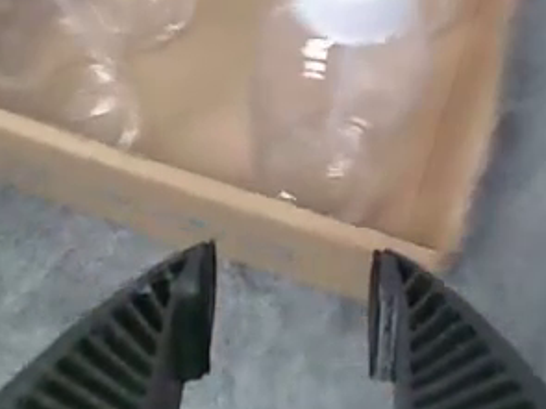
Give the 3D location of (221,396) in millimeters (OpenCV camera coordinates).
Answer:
(-16, 60, 266)

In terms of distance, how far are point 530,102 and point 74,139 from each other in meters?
0.174

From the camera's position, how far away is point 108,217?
0.281 meters

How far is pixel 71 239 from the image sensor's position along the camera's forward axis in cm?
28.4

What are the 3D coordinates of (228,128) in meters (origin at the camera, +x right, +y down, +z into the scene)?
(-0.017, -0.028, 0.312)

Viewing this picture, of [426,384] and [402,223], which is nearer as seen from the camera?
[426,384]

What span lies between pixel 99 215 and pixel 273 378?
0.259ft

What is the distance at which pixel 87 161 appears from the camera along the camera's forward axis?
23.6cm

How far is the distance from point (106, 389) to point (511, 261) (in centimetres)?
21.2

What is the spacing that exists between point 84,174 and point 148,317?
13.5 cm

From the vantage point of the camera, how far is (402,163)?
11.57 inches

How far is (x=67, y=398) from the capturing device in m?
0.103

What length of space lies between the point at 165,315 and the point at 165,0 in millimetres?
233

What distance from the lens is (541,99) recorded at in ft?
1.032

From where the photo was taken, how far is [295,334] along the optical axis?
0.898 feet

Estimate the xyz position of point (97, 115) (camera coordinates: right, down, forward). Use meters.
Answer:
(-0.063, -0.032, 0.303)

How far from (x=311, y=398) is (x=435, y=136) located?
104 mm

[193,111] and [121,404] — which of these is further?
[193,111]

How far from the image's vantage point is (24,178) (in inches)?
10.80

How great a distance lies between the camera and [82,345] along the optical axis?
4.37 inches
